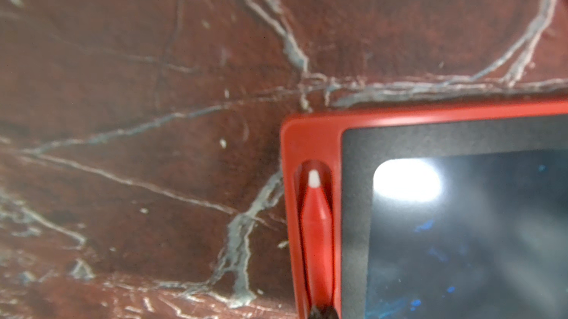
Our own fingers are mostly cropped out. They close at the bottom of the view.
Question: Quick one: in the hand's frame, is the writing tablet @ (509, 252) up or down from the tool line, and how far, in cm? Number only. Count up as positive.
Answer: 2.5

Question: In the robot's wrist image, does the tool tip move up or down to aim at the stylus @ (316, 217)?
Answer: up

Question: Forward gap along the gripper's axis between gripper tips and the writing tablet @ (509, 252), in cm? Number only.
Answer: 0.5

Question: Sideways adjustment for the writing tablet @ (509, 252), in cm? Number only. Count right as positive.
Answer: 6.5

